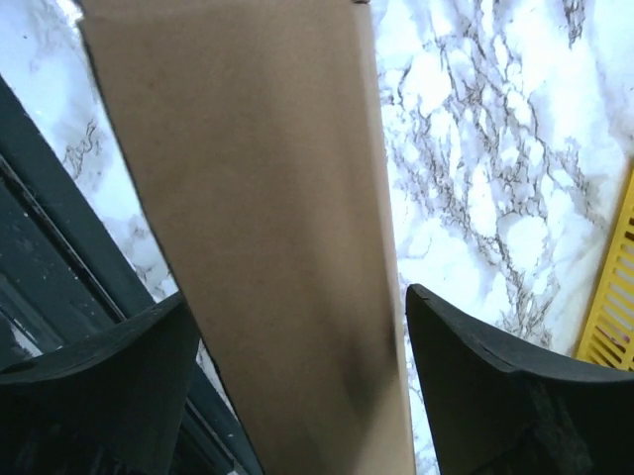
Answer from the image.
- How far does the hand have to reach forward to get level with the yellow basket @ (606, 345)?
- 98 mm
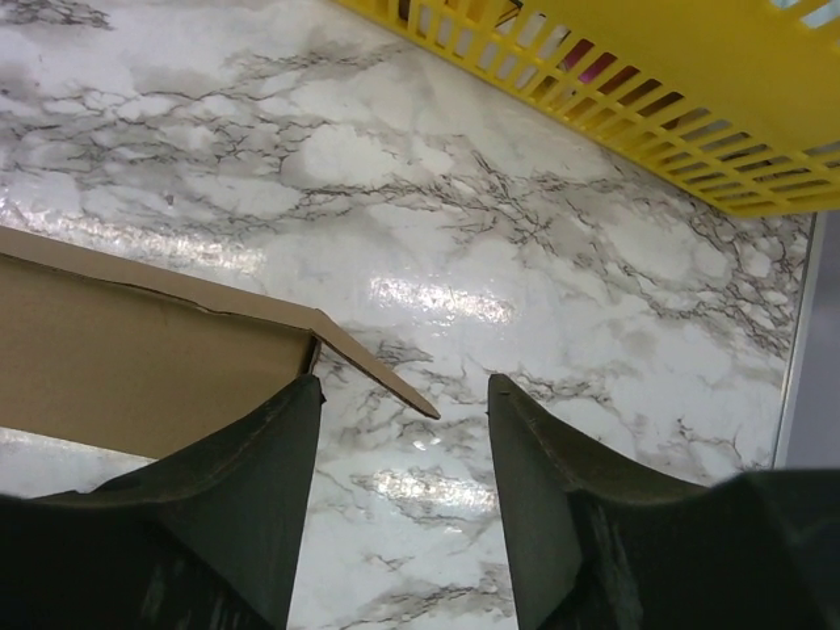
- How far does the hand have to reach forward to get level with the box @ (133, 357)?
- 20 mm
